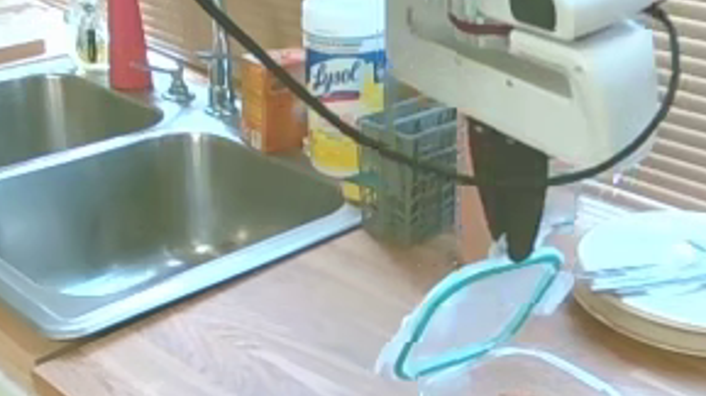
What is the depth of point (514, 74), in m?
0.53
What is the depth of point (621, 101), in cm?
48.2
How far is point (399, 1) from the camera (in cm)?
58.7
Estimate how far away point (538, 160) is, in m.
0.58
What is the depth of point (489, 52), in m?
0.54
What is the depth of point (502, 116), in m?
0.56
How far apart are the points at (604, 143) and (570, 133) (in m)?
0.03
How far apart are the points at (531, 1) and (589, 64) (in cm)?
4.3
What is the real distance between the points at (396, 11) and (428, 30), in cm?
2.9
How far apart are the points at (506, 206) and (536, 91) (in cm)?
10.2
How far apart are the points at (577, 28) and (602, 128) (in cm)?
5.4
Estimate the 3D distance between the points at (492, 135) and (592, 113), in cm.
10.9
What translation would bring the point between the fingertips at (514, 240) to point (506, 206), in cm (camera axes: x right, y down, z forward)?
-0.8, -2.0, -3.0
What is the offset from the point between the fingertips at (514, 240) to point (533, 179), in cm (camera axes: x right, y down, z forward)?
0.7, -3.5, -4.6
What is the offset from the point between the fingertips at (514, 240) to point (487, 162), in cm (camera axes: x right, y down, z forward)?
-2.0, -4.7, -3.5
